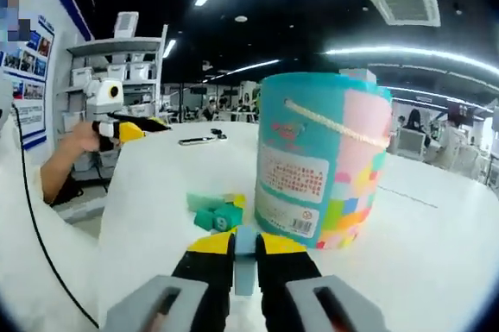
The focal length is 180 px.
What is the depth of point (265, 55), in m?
4.809
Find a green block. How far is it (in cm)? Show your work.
Pixel: (229, 214)
Edges: (214, 217), (241, 219)
Apparent size = sqrt((241 - 214)^2 + (219 - 217)^2) = 27 px
Real size: about 3.6 cm
Distance = focal length * real size / apparent size = 180 * 3.6 / 27 = 24.0 cm
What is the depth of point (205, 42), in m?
4.132
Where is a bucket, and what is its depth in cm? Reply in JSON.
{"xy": [325, 122], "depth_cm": 16.1}
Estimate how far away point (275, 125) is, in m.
0.203
